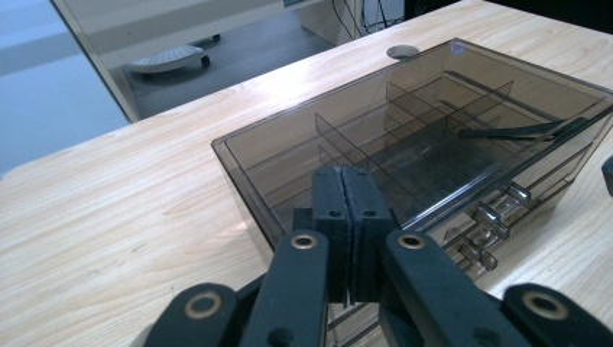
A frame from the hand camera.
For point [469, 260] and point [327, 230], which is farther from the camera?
It's point [469, 260].
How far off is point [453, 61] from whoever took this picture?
Around 27.7 cm.
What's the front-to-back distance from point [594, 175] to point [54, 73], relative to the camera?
by 77.0 cm
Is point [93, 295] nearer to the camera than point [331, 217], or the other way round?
Closer: point [331, 217]
